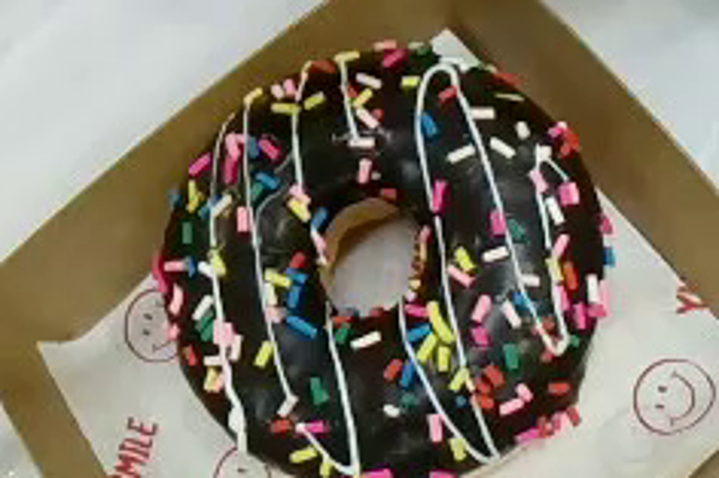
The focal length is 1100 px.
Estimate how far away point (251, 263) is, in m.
0.22
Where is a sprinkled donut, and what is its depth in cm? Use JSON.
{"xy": [394, 397], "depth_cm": 21.0}
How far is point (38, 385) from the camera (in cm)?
24.1
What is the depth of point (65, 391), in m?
0.26
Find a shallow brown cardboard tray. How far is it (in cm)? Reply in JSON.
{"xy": [62, 281], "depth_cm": 24.6}
